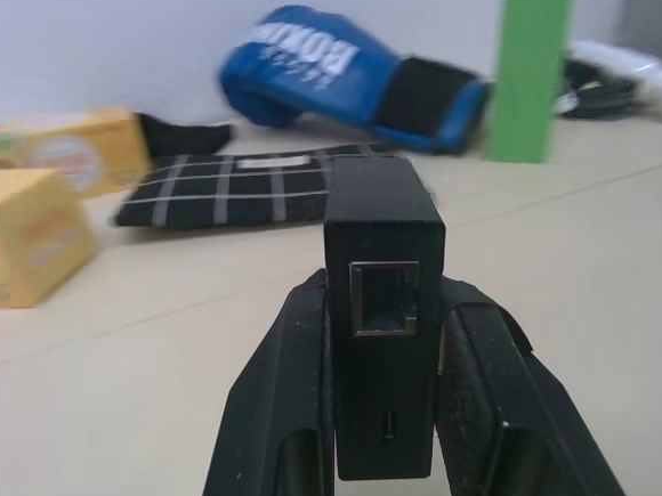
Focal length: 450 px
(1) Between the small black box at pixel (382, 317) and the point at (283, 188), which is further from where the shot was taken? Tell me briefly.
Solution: The farther one is the point at (283, 188).
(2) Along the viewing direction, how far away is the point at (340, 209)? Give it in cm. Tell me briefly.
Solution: Maybe 7.9 cm.
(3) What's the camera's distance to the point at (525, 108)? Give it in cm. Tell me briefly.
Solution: That's 37.8 cm.
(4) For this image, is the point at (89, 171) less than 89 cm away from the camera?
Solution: yes
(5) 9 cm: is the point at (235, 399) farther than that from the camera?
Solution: no
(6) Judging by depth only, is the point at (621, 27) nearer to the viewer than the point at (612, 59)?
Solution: no
